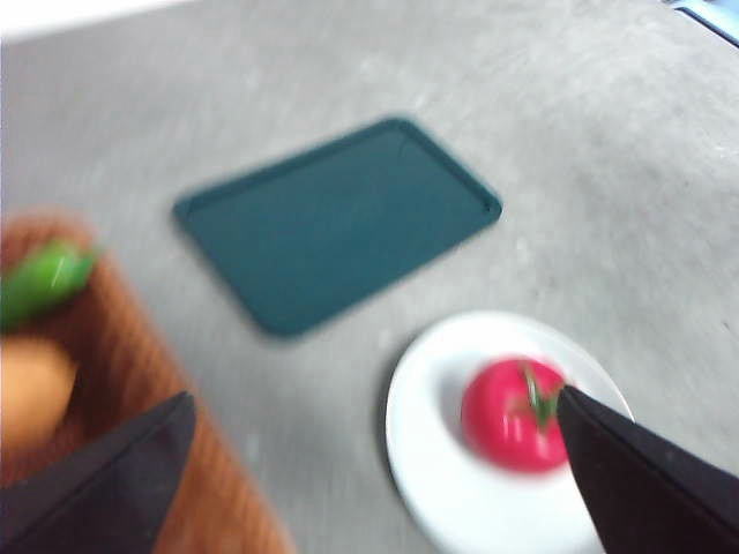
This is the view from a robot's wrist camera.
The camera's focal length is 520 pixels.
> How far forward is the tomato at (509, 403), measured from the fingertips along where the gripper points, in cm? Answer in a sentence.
Along the tool axis, the tomato at (509, 403) sits beyond the tool tip by 18.3 cm.
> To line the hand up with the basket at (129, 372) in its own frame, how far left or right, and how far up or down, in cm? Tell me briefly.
The gripper should go 14.6 cm left and 8.9 cm down.
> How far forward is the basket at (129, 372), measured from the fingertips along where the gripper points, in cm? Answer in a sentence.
Along the tool axis, the basket at (129, 372) sits beyond the tool tip by 16.4 cm.
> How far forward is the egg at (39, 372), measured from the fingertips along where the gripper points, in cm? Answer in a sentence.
Along the tool axis, the egg at (39, 372) sits beyond the tool tip by 14.4 cm.
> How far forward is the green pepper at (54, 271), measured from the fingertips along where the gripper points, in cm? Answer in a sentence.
Along the tool axis, the green pepper at (54, 271) sits beyond the tool tip by 17.9 cm.
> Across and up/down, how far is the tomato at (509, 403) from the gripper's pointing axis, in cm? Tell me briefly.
It's 8.4 cm right and 12.3 cm down.
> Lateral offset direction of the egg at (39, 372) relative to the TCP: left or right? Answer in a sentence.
From the hand's current position, the egg at (39, 372) is to the left.
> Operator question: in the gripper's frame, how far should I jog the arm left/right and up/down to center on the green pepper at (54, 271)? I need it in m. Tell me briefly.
Go 0.186 m left and 0.032 m down.
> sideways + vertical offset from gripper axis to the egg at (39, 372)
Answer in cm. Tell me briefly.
It's 18.4 cm left and 7.7 cm down.
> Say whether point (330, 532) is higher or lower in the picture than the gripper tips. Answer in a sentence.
In the picture, point (330, 532) appears lower than the gripper tips.
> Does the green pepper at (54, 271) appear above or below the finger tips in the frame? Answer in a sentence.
The green pepper at (54, 271) appears above the finger tips in the frame.
